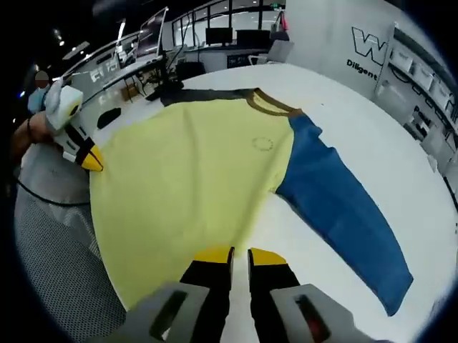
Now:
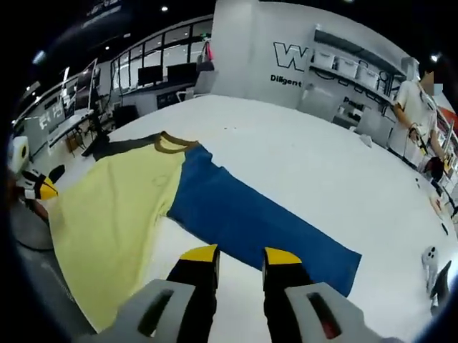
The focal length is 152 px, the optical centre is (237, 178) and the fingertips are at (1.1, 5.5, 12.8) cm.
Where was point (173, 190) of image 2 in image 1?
[285, 162]
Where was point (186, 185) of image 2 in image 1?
[297, 159]
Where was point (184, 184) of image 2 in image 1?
[296, 158]
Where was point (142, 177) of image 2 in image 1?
[238, 134]
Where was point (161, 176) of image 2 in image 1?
[261, 138]
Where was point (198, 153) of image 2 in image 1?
[306, 123]
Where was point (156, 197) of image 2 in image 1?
[261, 165]
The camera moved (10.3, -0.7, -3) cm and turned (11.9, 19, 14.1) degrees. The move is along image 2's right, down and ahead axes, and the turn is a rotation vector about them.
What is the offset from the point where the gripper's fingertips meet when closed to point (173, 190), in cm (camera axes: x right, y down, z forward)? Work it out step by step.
Match in image 1: (285, 162)
Lens distortion: too large to triangulate
Depth by eye ≈ 24.3 cm
Right of the camera ≈ -11.0 cm
Down from the camera ≈ 2.0 cm
Offset = (right, down, depth) - fingertips = (-11.0, 2.0, 24.3) - (1.1, 5.5, 12.8) = (-12.1, -3.5, 11.5) cm
Between the fingers? no
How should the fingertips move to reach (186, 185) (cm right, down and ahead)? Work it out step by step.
Match in image 1: (297, 159)
Lens distortion: too large to triangulate
Depth by eye ≈ 26.0 cm
Right of the camera ≈ -9.2 cm
Down from the camera ≈ 1.2 cm
Offset = (right, down, depth) - fingertips = (-9.2, 1.2, 26.0) - (1.1, 5.5, 12.8) = (-10.3, -4.3, 13.2) cm
Between the fingers? no
